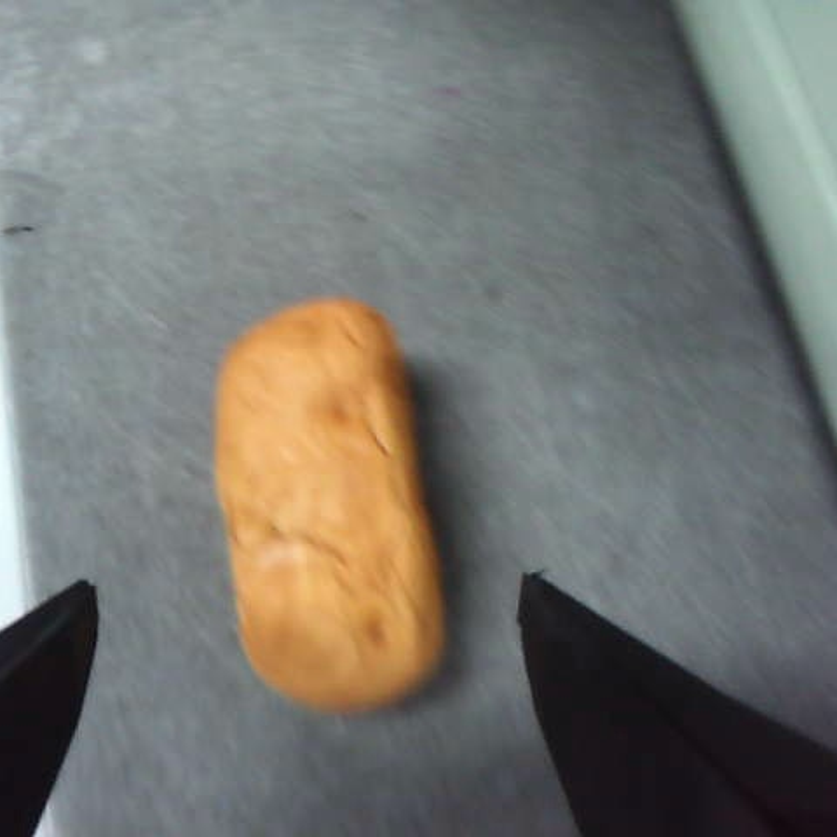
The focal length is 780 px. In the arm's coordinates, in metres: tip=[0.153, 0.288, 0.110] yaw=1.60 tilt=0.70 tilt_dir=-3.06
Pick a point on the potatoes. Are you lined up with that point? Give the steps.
Potatoes: pixel (330, 499)
Where the gripper would land, going straight down: (318, 624)
Error right in the image ≈ 0.003 m
Error up in the image ≈ 0.025 m
Image right, in the arm's axes = (cos(yaw), sin(yaw)) = (cos(1.60), sin(1.60)) = (-0.029, 1.000)
Image up, in the arm's axes = (-sin(yaw), cos(yaw)) = (-1.000, -0.029)
Move = error right × image right + error up × image up = 0.003 × (-0.029, 1.000) + 0.025 × (-1.000, -0.029) = (-0.025, 0.002) m
New position = tip + move = (0.153, 0.288) + (-0.025, 0.002) = (0.128, 0.290) m
Length of the move = √((-0.025)² + 0.002²) = 0.025 m
Lined up (within 0.02 m)? 0.025 ≥ 0.02, so no
